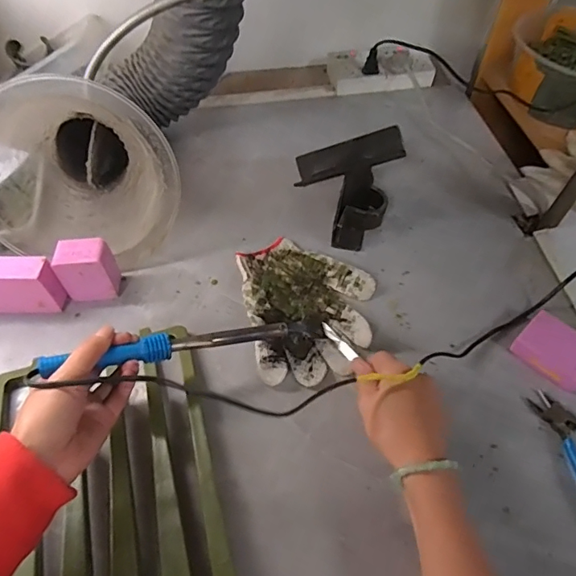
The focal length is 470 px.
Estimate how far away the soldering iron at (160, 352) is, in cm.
45.4
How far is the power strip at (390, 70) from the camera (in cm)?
81.3
